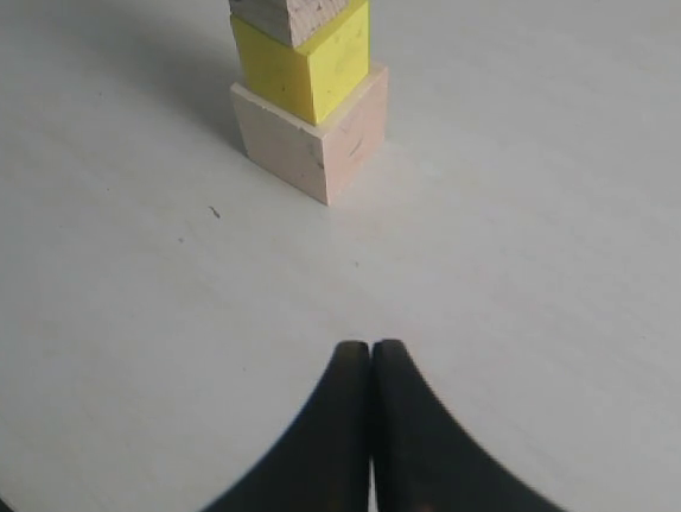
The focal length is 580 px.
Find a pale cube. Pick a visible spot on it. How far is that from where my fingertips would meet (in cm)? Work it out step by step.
Where the fingertips would meet: at (371, 386), depth: about 12.0 cm
Pale cube: at (312, 138), depth: about 38.1 cm
Forward = object depth - fingertip depth = 38.1 - 12.0 = 26.1 cm
Right of the fingertips: about -3.5 cm
Down from the fingertips: about -8.8 cm
Straight-line distance = sqrt(forward^2 + right^2 + down^2) = sqrt(26.1^2 + (-3.5)^2 + (-8.8)^2) = 27.8 cm
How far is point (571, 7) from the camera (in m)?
0.56
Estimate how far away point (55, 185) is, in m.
0.45
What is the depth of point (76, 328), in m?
0.39
